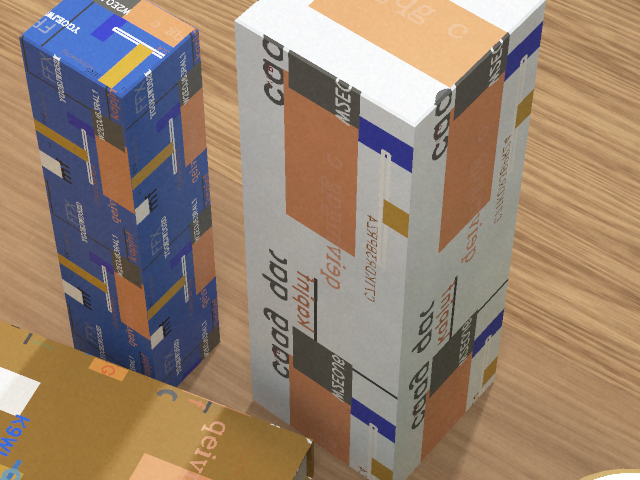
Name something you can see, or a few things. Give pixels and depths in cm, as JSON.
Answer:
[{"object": "box", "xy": [127, 181], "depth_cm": 64.0}]

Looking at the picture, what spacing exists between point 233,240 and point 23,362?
0.380ft

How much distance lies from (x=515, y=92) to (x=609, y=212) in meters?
1.276

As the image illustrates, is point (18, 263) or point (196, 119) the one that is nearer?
point (196, 119)

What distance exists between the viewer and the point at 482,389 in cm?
75.0

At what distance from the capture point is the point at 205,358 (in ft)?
2.505

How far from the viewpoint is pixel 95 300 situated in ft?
2.366

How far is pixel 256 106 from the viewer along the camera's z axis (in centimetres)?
60.5

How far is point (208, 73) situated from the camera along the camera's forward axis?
1977 millimetres

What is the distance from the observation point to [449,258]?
63.8 cm

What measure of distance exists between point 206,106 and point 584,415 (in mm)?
1240

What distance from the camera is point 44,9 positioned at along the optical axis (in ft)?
6.676

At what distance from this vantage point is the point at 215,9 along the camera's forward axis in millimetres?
2035

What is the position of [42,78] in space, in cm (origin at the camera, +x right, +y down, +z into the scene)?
(-9.3, -5.4, 63.1)

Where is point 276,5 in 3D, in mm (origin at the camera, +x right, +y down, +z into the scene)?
(-14, -73, 584)

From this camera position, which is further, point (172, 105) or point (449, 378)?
point (449, 378)

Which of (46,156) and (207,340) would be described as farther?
(207,340)

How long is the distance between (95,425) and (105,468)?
2.0 cm
